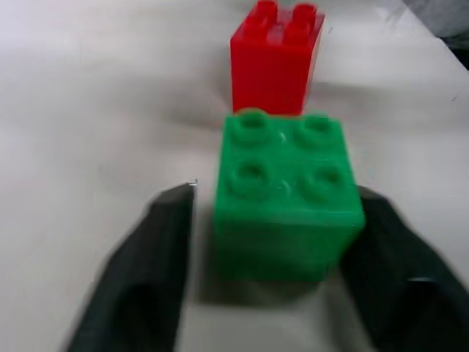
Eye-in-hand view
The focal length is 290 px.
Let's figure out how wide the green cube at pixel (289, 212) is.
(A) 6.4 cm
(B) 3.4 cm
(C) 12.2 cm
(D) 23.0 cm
(B)
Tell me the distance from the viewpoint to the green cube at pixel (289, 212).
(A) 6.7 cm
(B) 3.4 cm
(A)
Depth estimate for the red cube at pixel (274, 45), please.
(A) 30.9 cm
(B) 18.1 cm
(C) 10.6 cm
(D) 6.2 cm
(C)
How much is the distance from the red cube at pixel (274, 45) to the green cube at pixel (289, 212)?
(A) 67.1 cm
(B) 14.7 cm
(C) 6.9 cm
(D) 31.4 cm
(C)
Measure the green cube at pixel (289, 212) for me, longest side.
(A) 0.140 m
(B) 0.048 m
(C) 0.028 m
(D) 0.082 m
(B)
